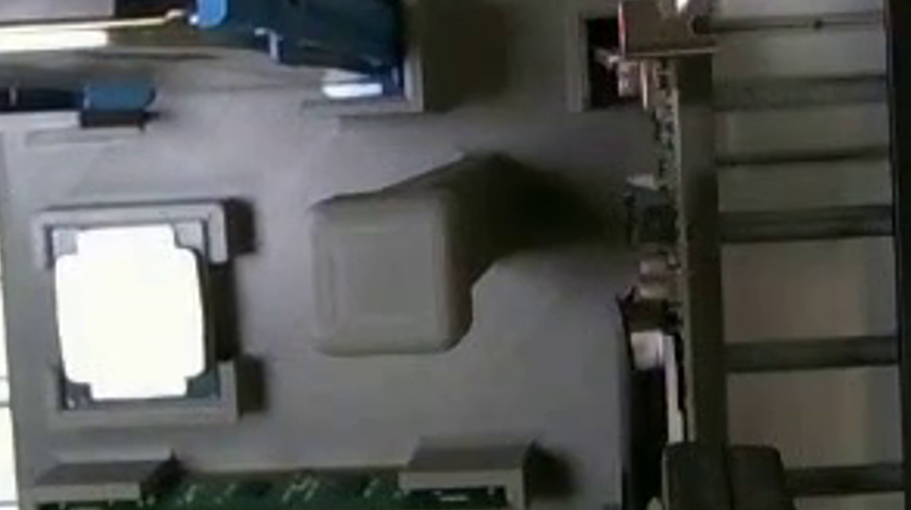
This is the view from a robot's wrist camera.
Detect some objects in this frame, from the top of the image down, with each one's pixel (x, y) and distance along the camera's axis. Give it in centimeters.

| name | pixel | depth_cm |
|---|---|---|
| gray plastic block | [396, 268] | 22.5 |
| gray plastic block | [433, 464] | 35.4 |
| gray plastic block | [129, 480] | 34.9 |

